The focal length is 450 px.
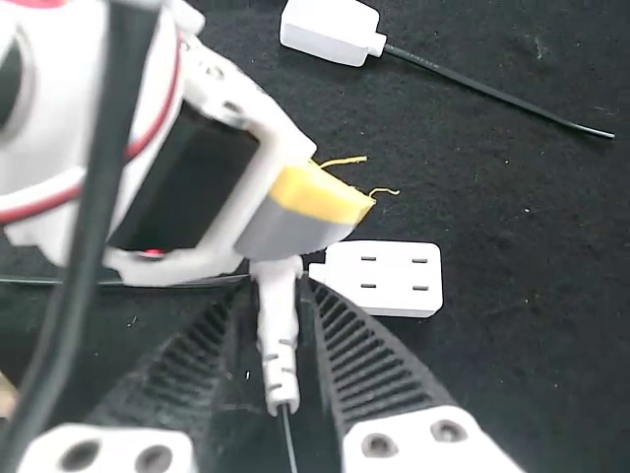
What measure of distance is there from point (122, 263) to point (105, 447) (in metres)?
0.043

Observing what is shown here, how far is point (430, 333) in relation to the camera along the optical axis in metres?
0.201

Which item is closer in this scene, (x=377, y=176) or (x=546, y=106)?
(x=377, y=176)

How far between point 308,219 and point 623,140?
0.719ft

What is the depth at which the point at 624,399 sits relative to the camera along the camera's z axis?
193 mm

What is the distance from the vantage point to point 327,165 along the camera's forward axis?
22.9 cm

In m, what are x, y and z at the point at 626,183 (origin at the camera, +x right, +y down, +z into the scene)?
(0.165, -0.024, 0.233)

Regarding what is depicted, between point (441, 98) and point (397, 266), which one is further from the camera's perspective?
point (441, 98)

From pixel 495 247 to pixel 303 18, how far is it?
6.11 inches

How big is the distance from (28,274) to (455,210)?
203mm

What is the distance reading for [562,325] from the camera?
0.670ft

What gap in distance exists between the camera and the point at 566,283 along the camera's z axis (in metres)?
0.212

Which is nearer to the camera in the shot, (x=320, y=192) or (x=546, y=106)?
(x=320, y=192)

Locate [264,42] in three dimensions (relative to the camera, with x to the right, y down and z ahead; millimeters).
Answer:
(-26, -107, 257)

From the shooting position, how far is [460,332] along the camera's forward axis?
7.92 inches

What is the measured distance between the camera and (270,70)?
0.819 ft

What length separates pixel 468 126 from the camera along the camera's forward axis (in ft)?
0.795
